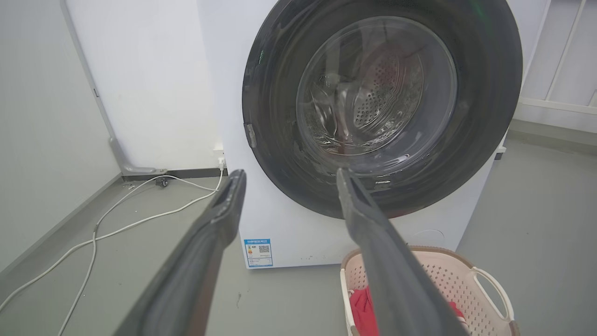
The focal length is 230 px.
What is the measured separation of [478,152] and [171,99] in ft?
3.661

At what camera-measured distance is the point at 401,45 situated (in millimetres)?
412

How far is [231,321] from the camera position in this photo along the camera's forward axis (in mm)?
568

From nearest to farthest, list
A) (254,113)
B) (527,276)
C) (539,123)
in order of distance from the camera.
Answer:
1. (254,113)
2. (527,276)
3. (539,123)

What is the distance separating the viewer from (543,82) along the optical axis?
130.5 centimetres

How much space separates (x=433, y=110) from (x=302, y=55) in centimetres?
29.3

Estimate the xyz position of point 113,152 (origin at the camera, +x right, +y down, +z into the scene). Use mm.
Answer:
(-894, -35, 1086)

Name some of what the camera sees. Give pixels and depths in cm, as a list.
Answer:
- basket (448, 275): 54.4 cm

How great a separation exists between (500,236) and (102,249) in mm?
1396

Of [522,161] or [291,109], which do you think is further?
[522,161]

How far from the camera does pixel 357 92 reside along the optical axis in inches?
18.78

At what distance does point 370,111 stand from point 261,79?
0.246 metres

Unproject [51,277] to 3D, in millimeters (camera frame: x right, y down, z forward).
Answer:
(-795, 383, 685)

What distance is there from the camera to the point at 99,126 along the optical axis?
3.320ft

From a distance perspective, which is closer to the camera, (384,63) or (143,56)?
(384,63)

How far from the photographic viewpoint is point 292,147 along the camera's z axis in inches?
18.63

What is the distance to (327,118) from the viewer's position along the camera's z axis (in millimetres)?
497

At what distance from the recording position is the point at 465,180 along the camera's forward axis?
474 mm
